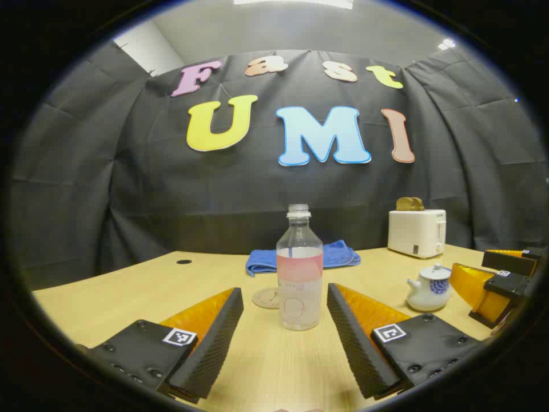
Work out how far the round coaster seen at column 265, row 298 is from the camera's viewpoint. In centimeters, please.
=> Depth: 32.9 centimeters.
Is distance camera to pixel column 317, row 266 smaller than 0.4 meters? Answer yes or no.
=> yes
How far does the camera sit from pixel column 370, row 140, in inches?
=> Around 26.3 inches.
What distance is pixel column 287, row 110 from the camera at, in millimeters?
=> Looks like 698 millimeters.
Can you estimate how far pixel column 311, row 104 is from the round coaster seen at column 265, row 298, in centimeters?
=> Just about 84.9 centimeters.
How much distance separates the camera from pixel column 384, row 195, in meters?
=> The depth is 0.659 meters.
